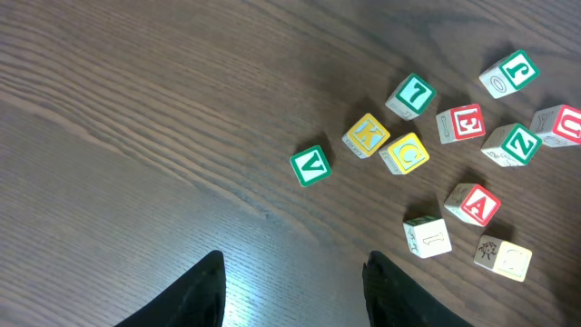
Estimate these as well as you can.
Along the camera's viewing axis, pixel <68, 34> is 30.6 cm out.
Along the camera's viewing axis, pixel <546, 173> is 30.1 cm out.
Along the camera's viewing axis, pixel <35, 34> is 30.6 cm out.
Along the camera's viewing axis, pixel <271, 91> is 30.4 cm out.
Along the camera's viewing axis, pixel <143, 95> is 30.3 cm out.
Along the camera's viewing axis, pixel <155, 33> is 30.6 cm out.
